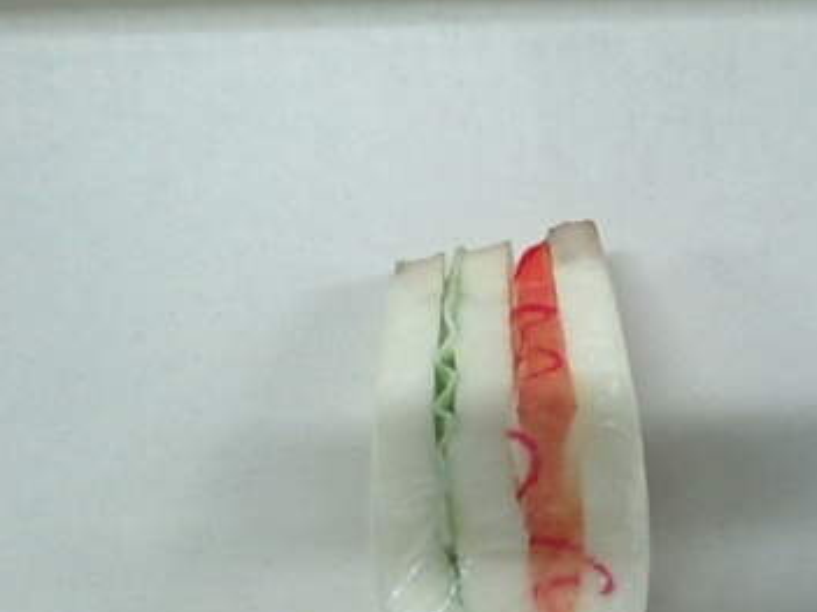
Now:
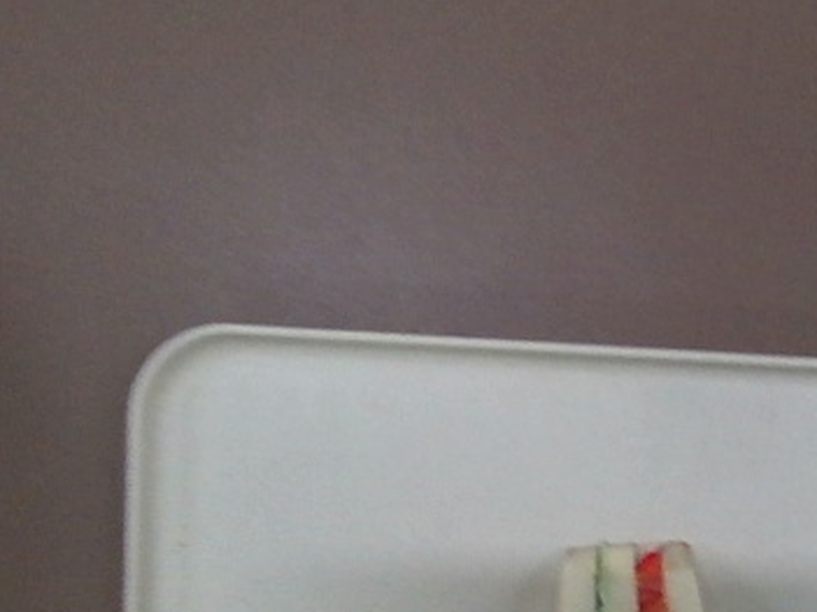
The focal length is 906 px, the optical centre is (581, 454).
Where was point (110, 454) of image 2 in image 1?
out of view
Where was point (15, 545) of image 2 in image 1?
out of view
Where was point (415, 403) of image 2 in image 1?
[166, 91]
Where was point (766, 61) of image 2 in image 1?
out of view
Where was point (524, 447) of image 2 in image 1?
[350, 149]
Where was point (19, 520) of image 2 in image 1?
out of view
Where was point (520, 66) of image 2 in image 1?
out of view
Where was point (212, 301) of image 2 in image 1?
out of view
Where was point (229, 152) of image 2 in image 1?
out of view
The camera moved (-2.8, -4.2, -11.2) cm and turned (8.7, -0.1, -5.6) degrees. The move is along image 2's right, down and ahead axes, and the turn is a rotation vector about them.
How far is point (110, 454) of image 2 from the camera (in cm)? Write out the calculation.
Same point in image 1: out of view, so can't triangulate
Depth by eye ≈ 32.6 cm
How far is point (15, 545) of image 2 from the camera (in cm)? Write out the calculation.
Same point in image 1: out of view, so can't triangulate
Depth by eye ≈ 32.5 cm
